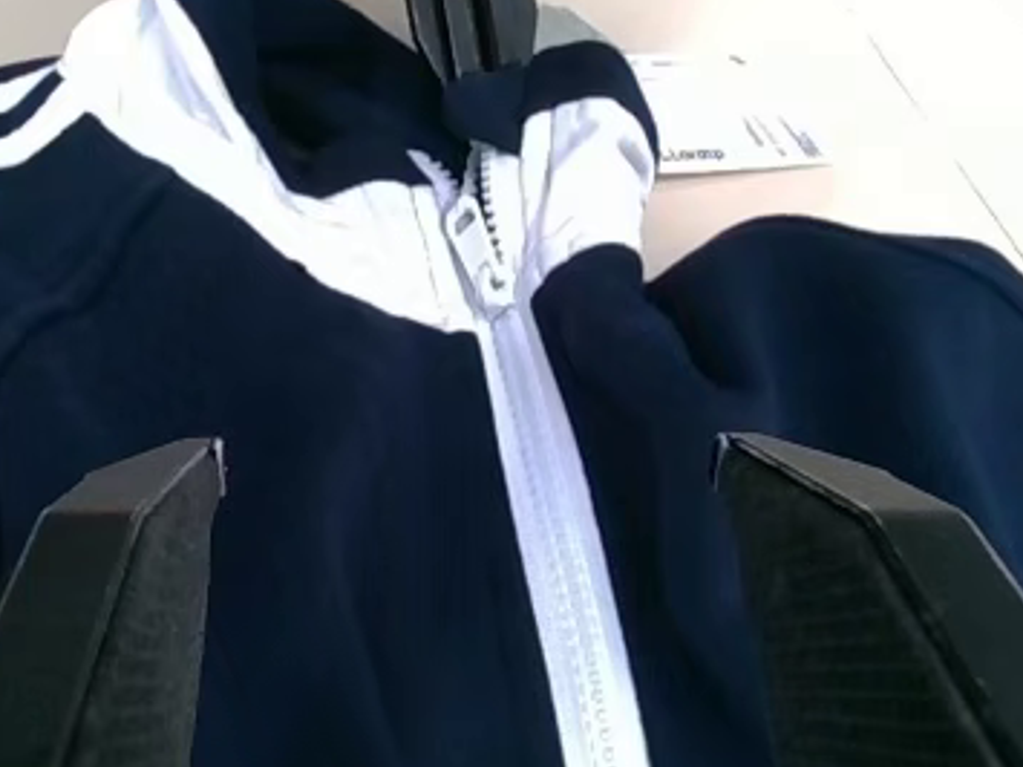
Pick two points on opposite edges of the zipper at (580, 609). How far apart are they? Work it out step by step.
Physical size ~ 1.4 cm
Edge pixels: (538, 619), (614, 602)
Size in the image = sqrt((614 - 538)**2 + (619 - 602)**2) = 78 px
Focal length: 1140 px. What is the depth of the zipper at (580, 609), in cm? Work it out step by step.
Distance from the camera = focal length * physical size / size in the image = 1140 * 1.4 / 78 = 20.5 cm
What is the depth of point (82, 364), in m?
0.20
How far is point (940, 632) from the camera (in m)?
0.07
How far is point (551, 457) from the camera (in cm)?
21.5
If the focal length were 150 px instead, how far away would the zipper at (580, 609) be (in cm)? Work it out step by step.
Distance from the camera = focal length * physical size / size in the image = 150 * 1.4 / 78 = 2.7 cm
